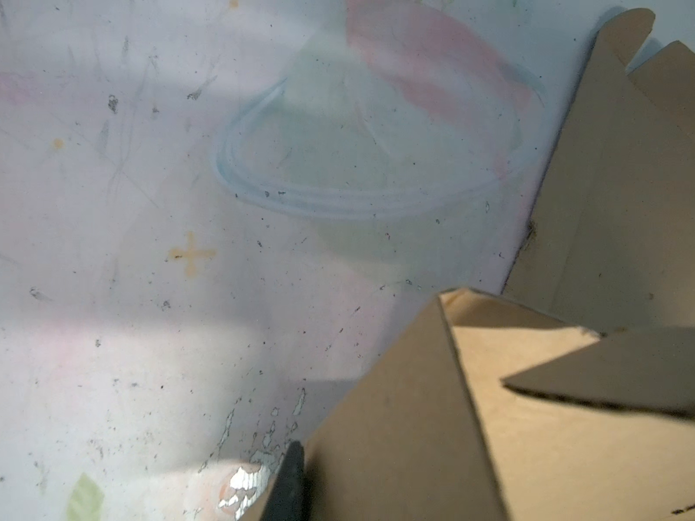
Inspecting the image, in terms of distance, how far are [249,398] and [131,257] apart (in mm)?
102

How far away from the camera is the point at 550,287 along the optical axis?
262 mm

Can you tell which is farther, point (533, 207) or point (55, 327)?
point (533, 207)

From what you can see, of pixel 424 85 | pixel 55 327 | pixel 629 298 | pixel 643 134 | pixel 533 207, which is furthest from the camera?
pixel 643 134

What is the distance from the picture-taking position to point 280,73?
0.632 ft

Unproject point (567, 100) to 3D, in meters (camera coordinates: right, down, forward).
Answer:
(0.188, -0.129, 0.288)

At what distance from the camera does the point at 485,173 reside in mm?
248

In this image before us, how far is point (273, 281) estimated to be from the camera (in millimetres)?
178

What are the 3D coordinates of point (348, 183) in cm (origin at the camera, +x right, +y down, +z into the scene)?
(-0.1, -4.8, 20.3)

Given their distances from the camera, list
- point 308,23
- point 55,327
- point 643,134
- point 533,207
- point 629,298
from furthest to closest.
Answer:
point 643,134
point 629,298
point 533,207
point 308,23
point 55,327

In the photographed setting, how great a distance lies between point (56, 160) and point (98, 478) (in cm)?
16.0

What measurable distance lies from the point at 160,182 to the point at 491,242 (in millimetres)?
236

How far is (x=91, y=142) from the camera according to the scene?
0.150m

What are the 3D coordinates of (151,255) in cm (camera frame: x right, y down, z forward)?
(-11.1, -0.3, 15.5)

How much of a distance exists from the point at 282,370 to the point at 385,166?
0.147 m

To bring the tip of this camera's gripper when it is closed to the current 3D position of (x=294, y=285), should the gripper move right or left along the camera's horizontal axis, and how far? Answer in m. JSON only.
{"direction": "left", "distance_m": 0.024}

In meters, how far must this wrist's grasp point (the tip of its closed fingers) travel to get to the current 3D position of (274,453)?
0.101

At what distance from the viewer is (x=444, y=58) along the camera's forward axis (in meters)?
0.242

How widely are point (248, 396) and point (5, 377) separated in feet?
0.398

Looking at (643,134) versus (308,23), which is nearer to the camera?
(308,23)

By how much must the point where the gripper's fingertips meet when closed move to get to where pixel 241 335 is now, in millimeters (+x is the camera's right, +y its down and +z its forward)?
(-54, -16, 79)

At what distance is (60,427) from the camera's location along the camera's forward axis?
131 mm

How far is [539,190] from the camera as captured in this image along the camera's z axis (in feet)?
0.874

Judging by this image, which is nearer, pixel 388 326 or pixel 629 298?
pixel 388 326

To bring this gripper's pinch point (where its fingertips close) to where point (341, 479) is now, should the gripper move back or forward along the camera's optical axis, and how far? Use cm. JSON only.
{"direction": "back", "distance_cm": 2.4}

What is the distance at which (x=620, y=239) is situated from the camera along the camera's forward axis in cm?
29.8

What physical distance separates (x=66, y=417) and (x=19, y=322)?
5.2cm
